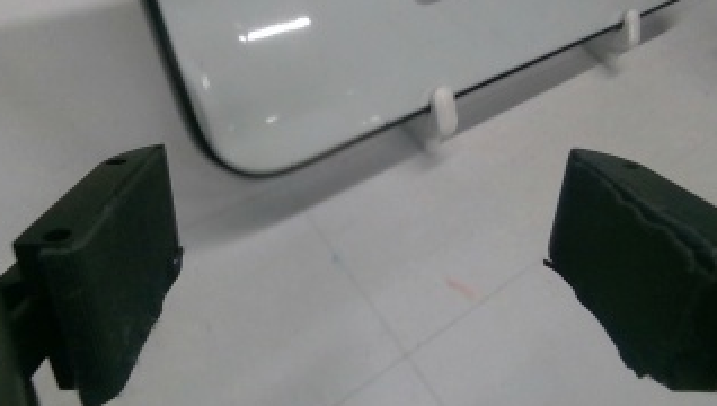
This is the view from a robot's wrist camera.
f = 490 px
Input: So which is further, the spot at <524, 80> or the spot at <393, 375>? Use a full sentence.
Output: When the spot at <524, 80> and the spot at <393, 375> are compared by camera distance, the farther is the spot at <524, 80>.
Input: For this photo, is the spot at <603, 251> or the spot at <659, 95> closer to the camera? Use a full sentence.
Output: For the spot at <603, 251> versus the spot at <659, 95>, closer to the camera is the spot at <603, 251>.
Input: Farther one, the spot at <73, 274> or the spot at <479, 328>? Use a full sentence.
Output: Looking at the spot at <73, 274> and the spot at <479, 328>, the one further back is the spot at <479, 328>.
